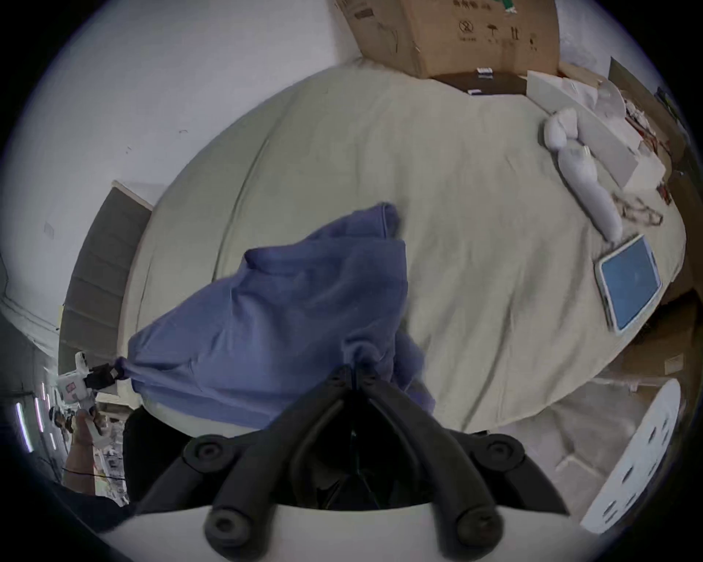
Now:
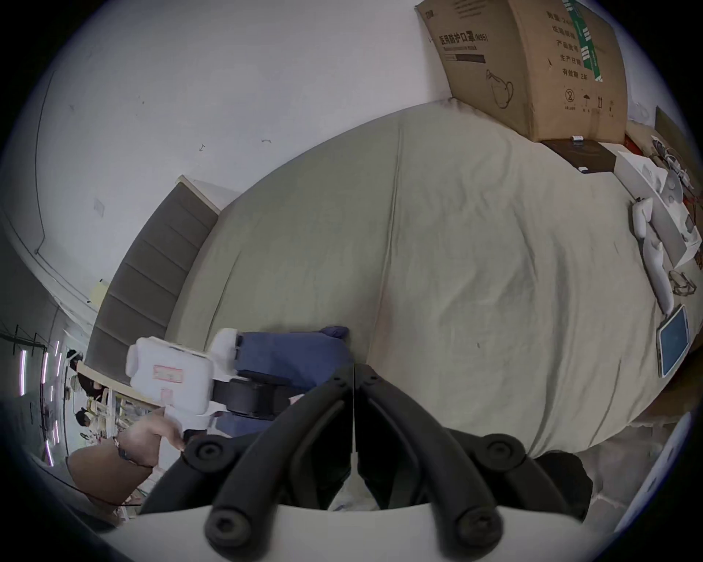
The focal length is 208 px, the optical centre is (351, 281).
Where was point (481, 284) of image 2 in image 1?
[299, 223]
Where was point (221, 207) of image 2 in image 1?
[153, 202]
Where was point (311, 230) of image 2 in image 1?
[199, 208]
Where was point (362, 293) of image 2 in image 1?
[215, 254]
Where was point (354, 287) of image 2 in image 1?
[212, 249]
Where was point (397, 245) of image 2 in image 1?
[246, 204]
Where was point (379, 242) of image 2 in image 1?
[235, 205]
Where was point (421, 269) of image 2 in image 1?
[256, 220]
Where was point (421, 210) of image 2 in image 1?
[273, 167]
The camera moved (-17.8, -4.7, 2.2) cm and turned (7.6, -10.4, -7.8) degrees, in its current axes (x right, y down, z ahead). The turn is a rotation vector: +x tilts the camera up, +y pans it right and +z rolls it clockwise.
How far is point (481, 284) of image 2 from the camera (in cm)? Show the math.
Same point in image 1: (299, 223)
Lens distortion: too large to triangulate
Depth by eye ~ 23.6 cm
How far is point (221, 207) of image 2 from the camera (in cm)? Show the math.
Same point in image 1: (153, 202)
Lens distortion: too large to triangulate
Depth by eye ~ 115.4 cm
